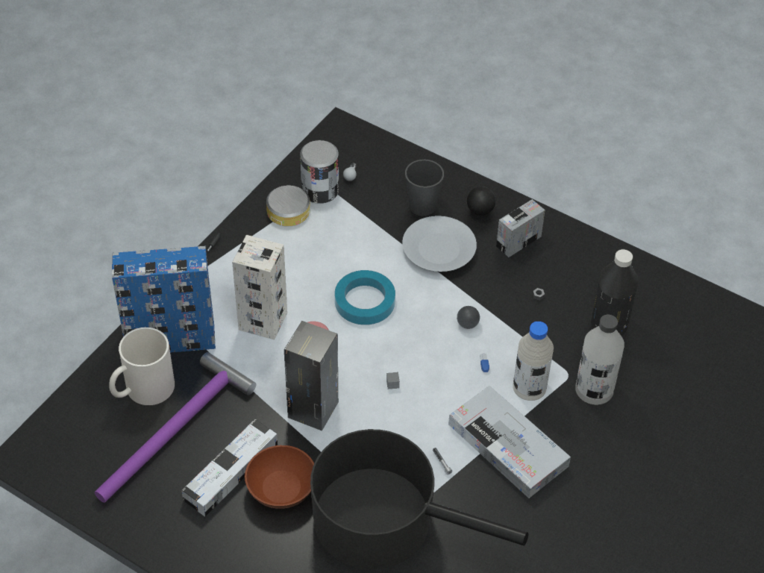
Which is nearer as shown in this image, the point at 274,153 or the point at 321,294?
the point at 321,294

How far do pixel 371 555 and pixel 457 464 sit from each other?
0.26 meters

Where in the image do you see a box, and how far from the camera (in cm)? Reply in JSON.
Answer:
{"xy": [166, 295], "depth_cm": 256.0}

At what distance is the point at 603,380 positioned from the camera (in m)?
2.57

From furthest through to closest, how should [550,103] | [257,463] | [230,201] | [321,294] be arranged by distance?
1. [550,103]
2. [230,201]
3. [321,294]
4. [257,463]

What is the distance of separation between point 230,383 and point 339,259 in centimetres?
35.9

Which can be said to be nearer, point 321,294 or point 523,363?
point 523,363

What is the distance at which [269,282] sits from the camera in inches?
101.62

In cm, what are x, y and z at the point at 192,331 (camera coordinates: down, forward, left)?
(8.1, 264.5, 33.8)

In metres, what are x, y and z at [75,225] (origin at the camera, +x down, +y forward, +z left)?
(-0.154, 3.745, 0.775)

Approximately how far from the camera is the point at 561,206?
12.514ft

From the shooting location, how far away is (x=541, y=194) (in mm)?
3840

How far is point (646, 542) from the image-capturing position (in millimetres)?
2447

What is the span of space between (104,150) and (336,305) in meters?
1.40

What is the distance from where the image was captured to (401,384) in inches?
104.19

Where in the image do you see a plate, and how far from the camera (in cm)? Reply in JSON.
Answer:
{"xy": [439, 243], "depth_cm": 285.9}

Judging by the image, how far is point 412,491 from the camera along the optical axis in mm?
2499

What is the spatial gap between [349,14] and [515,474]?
2.13 m

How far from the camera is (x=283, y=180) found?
2.97 meters
